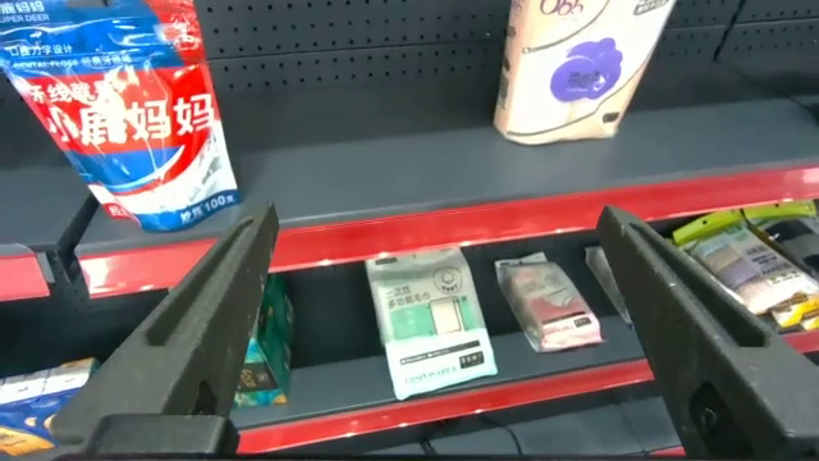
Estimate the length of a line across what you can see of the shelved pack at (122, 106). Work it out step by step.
True size: about 15.5 cm
Endpoints: (43, 125), (211, 86)
Apparent size = sqrt((211 - 43)^2 + (125 - 86)^2) = 172 px
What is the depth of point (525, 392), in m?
0.732
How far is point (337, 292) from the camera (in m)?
0.875
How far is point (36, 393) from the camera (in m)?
0.708
